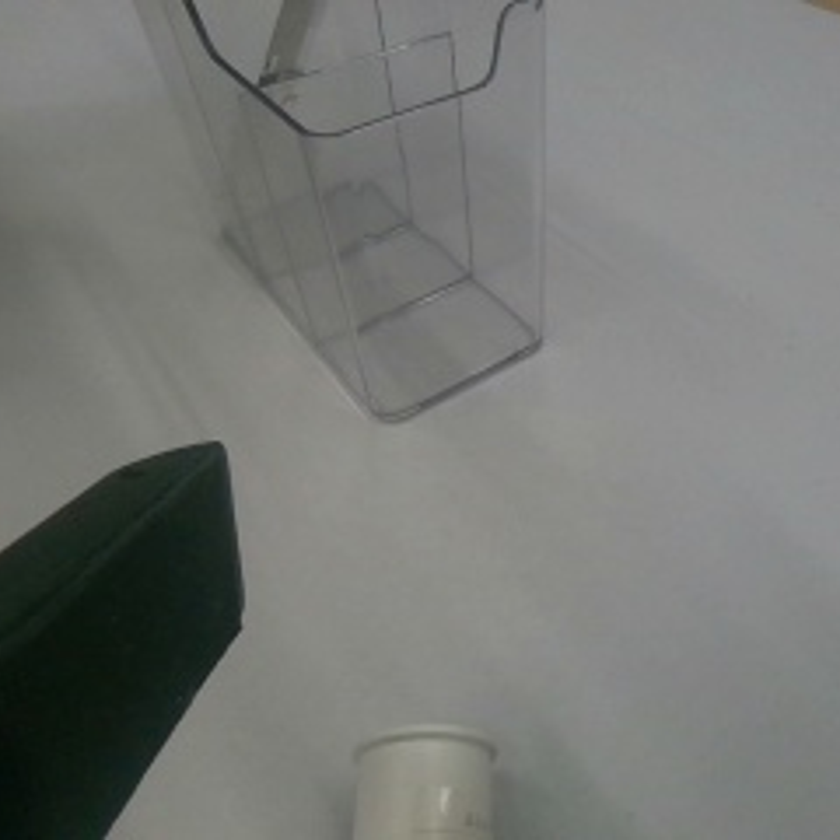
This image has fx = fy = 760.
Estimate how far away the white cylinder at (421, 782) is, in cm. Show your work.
True span ≈ 2.3 cm
Edges: (358, 782), (491, 782)
Span in pixels = 491 − 358 = 133 px
Distance = focal length × true span / span in pixels = 760 × 2.3 / 133 = 13.1 cm
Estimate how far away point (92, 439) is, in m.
0.214
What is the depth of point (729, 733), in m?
0.157
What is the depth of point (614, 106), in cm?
34.7
